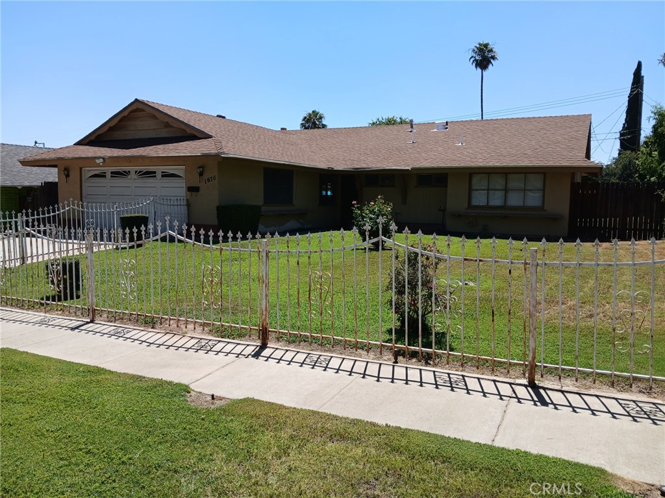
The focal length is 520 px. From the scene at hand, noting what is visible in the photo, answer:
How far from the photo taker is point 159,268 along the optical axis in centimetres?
714

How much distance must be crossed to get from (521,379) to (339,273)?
5.47 m

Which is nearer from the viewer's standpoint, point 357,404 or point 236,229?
point 357,404

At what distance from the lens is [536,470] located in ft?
11.7

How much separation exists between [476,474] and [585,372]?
237cm

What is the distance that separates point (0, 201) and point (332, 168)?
17841mm

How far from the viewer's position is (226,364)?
5949mm

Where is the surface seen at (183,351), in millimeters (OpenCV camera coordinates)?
(-1851, 1278, 6457)

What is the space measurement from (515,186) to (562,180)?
5.22 ft

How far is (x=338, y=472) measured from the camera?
11.6 ft

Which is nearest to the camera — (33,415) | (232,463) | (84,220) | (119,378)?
(232,463)

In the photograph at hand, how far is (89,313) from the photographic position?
7965 mm

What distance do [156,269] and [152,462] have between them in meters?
8.20

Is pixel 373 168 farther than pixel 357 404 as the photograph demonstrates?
Yes

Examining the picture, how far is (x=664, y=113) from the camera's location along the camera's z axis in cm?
2841

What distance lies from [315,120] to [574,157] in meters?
38.4

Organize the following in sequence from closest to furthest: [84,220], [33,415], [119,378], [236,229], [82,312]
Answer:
[33,415] < [119,378] < [82,312] < [236,229] < [84,220]

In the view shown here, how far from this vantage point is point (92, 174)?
2036 cm

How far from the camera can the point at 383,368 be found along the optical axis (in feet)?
19.0

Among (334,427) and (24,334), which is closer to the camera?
(334,427)

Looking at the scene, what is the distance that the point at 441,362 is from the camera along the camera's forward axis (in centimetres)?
599

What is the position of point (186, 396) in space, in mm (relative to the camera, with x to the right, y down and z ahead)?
(-1389, 1407, 4953)

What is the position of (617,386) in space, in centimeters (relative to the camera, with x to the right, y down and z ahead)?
(287, 138, 522)
